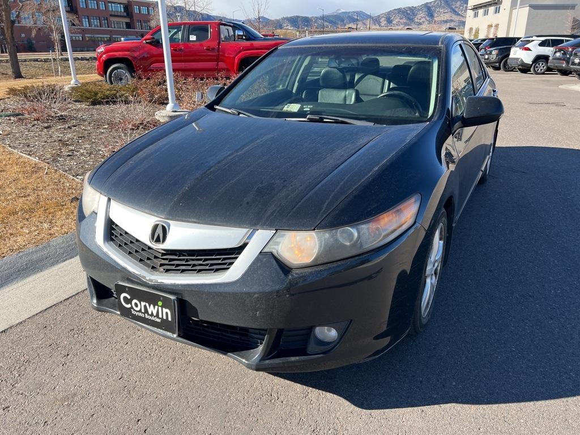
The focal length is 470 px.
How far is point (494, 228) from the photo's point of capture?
165 inches

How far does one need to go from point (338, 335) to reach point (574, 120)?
9422 millimetres

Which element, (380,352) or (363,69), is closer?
(380,352)

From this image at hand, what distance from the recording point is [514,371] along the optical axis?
2408mm

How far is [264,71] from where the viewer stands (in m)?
3.92

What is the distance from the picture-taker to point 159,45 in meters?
12.4

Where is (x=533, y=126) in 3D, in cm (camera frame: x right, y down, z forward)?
(453, -169, 871)

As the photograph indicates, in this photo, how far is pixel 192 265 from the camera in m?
2.04

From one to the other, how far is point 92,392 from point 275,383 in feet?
2.97

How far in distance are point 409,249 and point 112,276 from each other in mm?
1395

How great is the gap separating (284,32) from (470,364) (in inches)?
2222

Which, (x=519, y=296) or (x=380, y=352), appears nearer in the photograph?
(x=380, y=352)

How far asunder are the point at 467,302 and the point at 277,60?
2418mm

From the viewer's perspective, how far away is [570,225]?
4.26 meters

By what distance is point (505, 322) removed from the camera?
280 cm

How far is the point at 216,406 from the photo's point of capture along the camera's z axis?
221cm

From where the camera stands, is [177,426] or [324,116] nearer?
[177,426]

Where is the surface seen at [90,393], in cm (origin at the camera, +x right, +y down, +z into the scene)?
(-98, 87, 231)

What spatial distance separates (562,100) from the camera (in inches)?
489

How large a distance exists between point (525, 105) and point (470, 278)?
32.2ft

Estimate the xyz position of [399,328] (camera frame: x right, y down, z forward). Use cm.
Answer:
(52, 52, 221)

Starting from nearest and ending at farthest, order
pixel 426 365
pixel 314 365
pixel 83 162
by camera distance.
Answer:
pixel 314 365, pixel 426 365, pixel 83 162

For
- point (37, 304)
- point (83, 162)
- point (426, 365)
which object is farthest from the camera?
point (83, 162)
